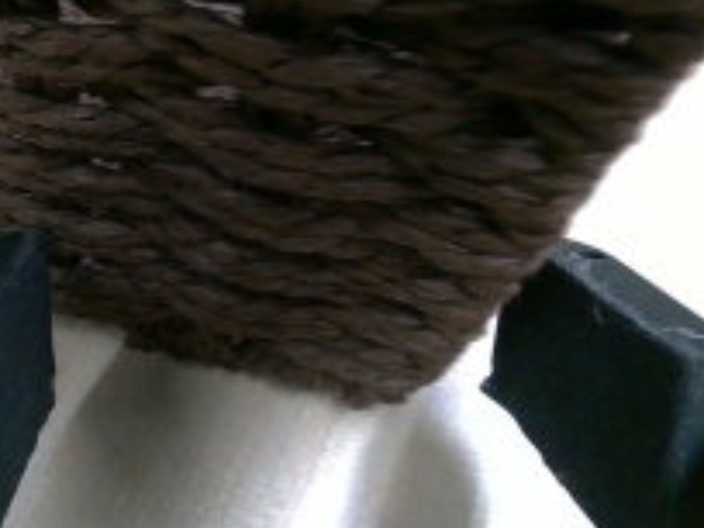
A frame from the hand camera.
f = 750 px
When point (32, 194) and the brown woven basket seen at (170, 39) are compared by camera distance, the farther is point (32, 194).
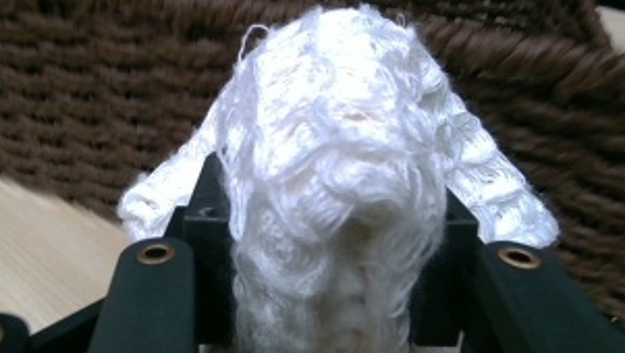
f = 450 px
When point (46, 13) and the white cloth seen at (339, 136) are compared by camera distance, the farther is point (46, 13).
